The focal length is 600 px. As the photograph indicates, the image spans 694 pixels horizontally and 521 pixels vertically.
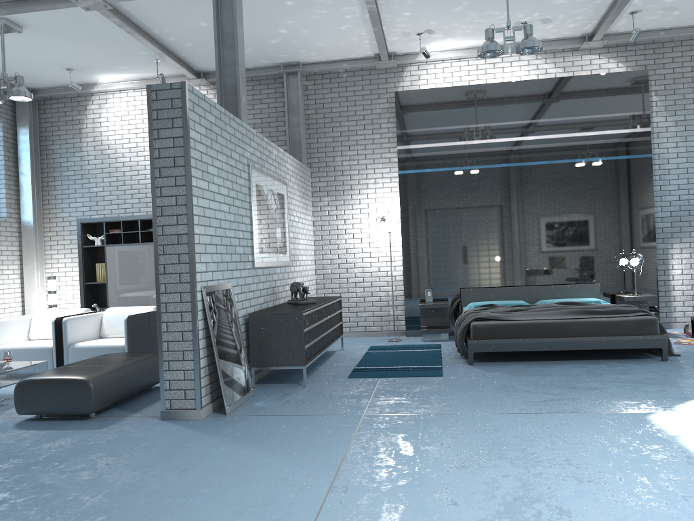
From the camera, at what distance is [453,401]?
4620 mm

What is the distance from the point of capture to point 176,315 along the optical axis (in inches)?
176

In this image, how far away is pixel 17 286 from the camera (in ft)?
30.3

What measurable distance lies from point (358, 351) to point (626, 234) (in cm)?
398

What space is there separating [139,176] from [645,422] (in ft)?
25.7

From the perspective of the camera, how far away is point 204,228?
4.68 m

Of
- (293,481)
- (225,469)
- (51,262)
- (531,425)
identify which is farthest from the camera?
(51,262)

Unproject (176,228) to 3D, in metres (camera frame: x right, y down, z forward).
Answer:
(-1.26, -0.23, 4.46)

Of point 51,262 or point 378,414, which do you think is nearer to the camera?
point 378,414

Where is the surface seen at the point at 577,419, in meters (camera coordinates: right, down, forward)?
(1.53, 1.05, 3.98)

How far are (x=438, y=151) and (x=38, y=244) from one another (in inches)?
250

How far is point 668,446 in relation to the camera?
3.36 m

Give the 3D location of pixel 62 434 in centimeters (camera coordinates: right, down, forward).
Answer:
(-199, 122, 420)

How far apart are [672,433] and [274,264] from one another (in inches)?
164

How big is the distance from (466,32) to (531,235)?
2.83m

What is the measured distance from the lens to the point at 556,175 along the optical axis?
824 centimetres

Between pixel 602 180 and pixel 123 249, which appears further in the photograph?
pixel 123 249

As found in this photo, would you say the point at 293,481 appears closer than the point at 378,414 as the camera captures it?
Yes

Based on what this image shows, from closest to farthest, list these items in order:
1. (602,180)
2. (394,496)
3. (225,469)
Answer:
(394,496) → (225,469) → (602,180)

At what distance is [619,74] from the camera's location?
811 cm

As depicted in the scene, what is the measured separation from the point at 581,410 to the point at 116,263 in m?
6.81

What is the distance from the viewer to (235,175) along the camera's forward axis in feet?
18.0

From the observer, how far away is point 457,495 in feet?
9.21
